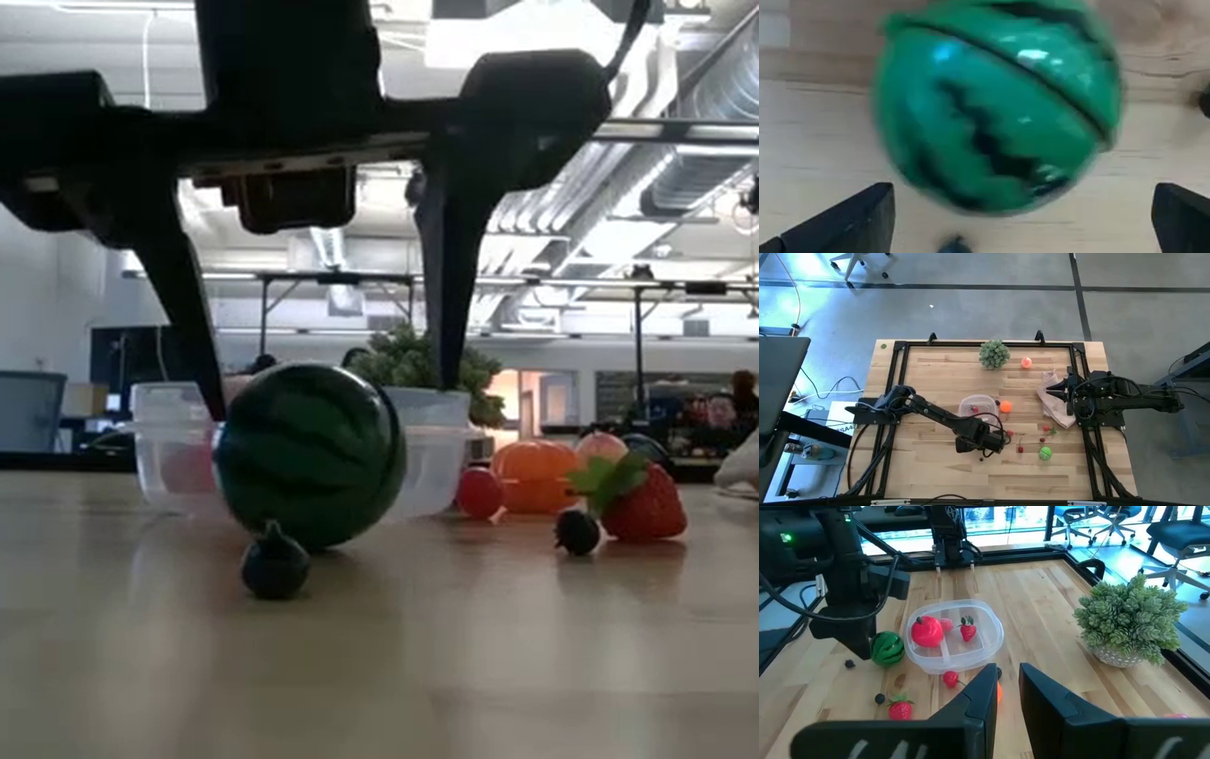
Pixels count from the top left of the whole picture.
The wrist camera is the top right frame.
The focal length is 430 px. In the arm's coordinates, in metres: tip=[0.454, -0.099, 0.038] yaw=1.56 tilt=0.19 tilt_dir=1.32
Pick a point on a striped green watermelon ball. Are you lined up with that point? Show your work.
Striped green watermelon ball: at (998, 92)
Going straight down, the gripper lands at: (1034, 205)
Gap right in the image ~ -0.009 m
Gap up in the image ~ 0.031 m
Image right, in the arm's axes = (cos(yaw), sin(yaw)) = (cos(1.56), sin(1.56)) = (0.011, 1.000)
Image up, in the arm's axes = (-sin(yaw), cos(yaw)) = (-1.000, 0.011)
Move = gap right * image right + gap up * image up = -0.009 * (0.011, 1.000) + 0.031 * (-1.000, 0.011) = (-0.031, -0.009) m
Goal = tip + move = (0.454, -0.099) + (-0.031, -0.009) = (0.423, -0.108) m
Length of the move = sqrt((-0.031)**2 + (-0.009)**2) = 0.032 m
Lined up (within 0.02 m)? 0.032 >= 0.02, so no
